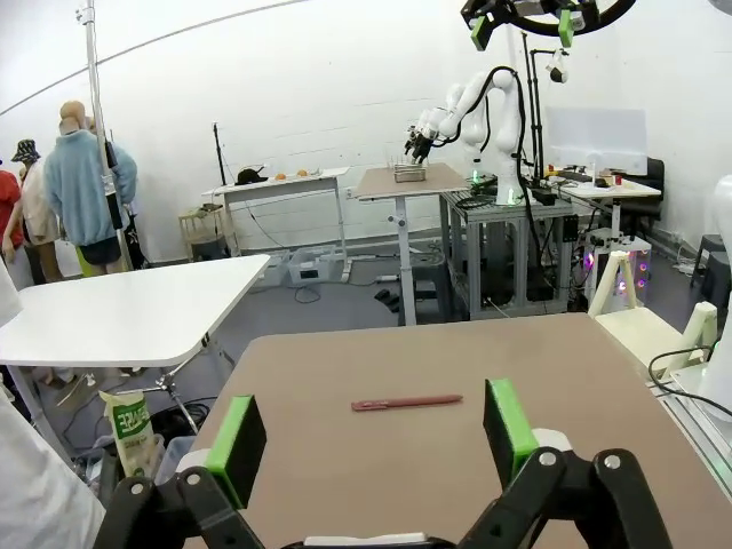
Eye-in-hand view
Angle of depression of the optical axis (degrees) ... 21°
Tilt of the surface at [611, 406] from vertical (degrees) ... 90°
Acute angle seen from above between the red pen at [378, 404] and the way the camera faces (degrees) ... 86°
